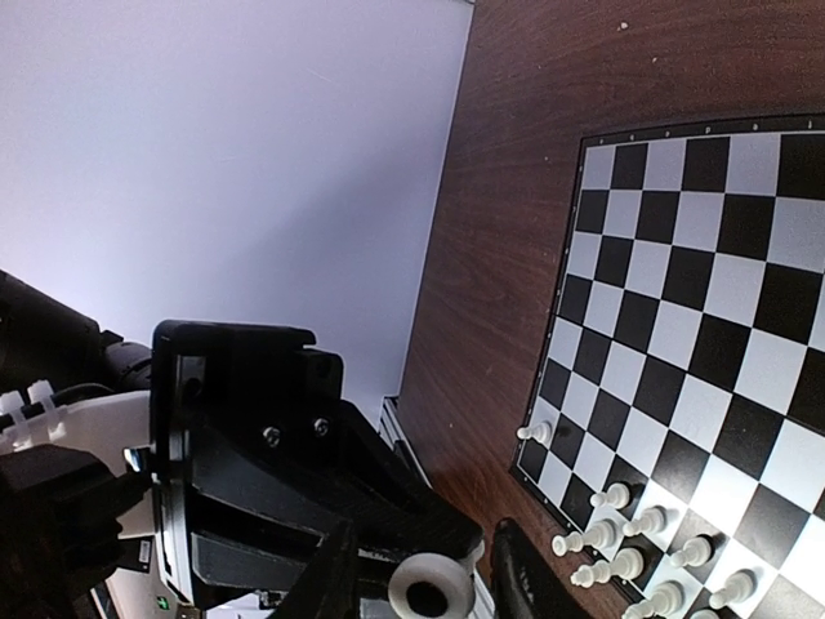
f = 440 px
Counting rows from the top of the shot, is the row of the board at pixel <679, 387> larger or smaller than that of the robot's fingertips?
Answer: smaller
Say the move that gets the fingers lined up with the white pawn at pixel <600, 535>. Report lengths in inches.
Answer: right: 4.2 inches, then down: 5.1 inches
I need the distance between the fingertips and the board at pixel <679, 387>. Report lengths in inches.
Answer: approx. 6.9 inches
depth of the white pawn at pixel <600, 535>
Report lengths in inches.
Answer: approx. 8.8 inches
